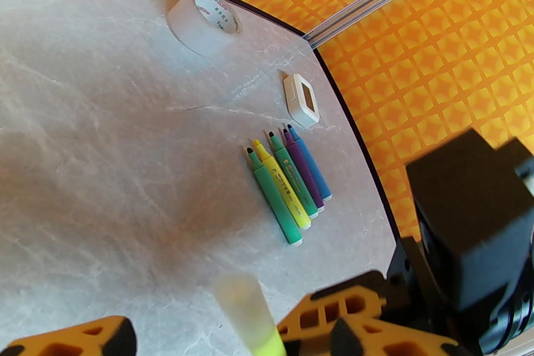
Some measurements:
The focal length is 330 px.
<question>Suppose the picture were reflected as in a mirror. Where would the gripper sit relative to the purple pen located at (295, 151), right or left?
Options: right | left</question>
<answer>right</answer>
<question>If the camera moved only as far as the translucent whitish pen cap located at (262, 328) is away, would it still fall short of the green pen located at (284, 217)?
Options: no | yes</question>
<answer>yes</answer>
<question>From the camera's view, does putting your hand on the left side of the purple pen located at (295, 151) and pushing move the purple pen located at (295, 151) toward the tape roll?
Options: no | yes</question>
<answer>no</answer>
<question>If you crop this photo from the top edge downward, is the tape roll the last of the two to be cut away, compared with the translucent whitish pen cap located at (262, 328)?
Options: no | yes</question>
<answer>no</answer>
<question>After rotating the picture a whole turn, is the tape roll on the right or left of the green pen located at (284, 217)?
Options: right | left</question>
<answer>left</answer>
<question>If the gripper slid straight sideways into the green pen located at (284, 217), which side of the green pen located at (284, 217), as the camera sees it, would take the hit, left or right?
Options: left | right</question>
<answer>left</answer>
